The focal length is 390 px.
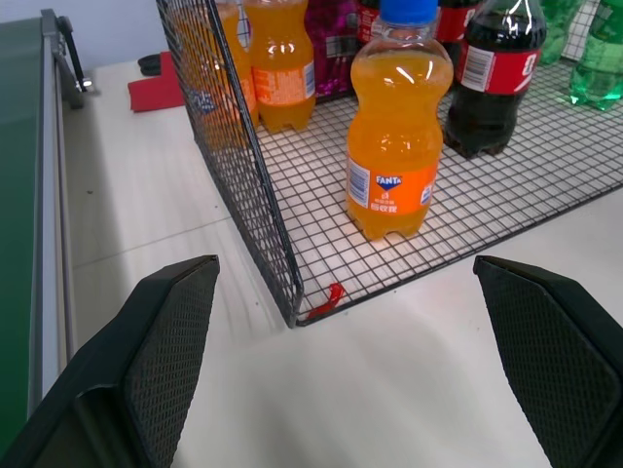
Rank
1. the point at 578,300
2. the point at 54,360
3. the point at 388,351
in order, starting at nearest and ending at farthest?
the point at 578,300 < the point at 54,360 < the point at 388,351

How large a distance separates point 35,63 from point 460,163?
0.434m

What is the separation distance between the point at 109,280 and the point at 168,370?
232 mm

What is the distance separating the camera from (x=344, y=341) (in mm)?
231

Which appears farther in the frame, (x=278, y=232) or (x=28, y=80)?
(x=28, y=80)

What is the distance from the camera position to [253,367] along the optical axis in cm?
22.1

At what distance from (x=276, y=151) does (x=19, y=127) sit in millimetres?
210

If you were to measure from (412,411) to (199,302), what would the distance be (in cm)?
15.7

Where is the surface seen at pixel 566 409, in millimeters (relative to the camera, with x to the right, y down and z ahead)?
(46, 31, 68)

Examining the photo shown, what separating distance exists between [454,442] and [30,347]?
19.7cm

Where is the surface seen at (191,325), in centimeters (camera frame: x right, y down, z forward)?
(-2.6, 1.9, 8.3)

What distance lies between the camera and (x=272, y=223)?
0.183 meters

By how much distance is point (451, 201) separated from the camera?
1.045ft

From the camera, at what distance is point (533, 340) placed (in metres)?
0.077

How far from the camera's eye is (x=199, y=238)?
29.9cm

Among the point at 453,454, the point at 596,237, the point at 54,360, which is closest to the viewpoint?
the point at 54,360

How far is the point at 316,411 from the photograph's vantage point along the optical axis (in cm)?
20.3

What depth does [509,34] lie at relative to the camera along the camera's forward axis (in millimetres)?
281

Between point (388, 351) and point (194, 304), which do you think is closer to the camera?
point (194, 304)

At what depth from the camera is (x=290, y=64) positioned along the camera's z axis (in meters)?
0.350

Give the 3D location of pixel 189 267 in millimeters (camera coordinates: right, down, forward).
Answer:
(-28, 7, 89)

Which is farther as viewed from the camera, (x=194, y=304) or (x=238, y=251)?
(x=238, y=251)

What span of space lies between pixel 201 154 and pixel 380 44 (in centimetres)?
23.1
